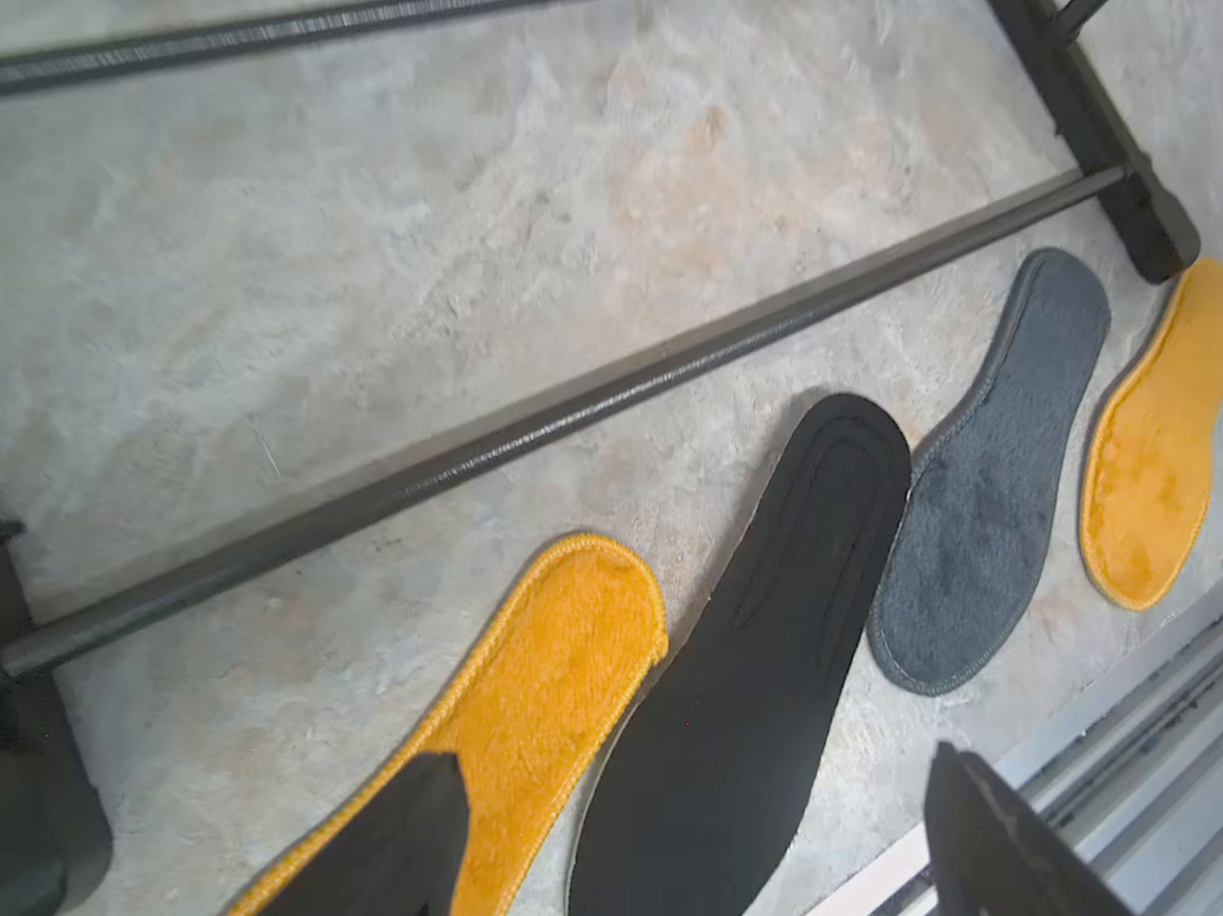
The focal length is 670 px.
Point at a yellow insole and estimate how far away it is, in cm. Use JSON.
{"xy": [1152, 449], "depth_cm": 38.0}
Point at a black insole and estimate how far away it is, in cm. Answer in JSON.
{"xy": [702, 787], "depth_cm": 25.4}
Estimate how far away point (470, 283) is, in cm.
27.9
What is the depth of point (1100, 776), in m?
0.321
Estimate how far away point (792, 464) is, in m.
0.298
